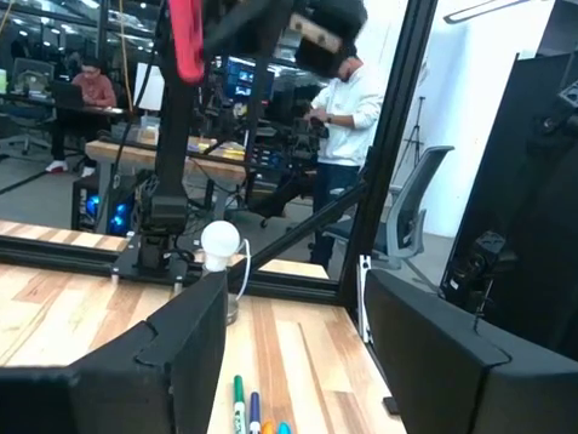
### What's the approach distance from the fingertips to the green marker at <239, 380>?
approx. 28.4 centimetres

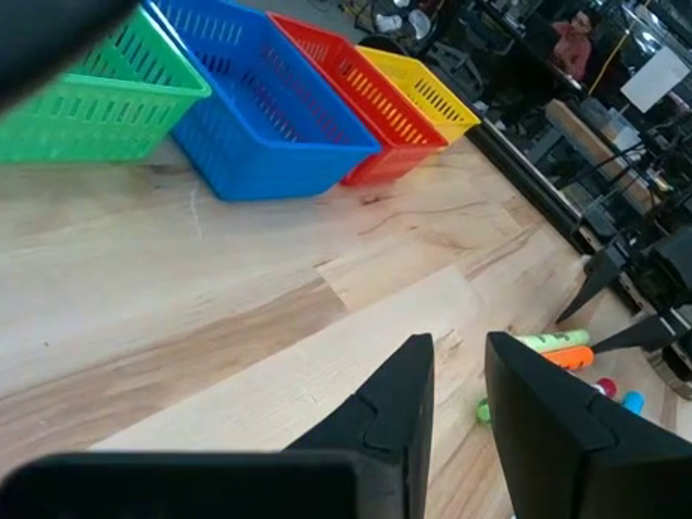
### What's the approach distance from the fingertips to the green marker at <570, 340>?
approx. 28.0 centimetres

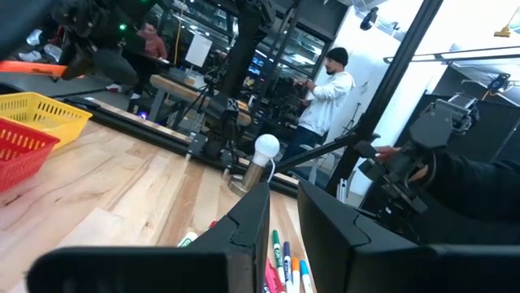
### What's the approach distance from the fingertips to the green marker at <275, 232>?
approx. 32.1 centimetres

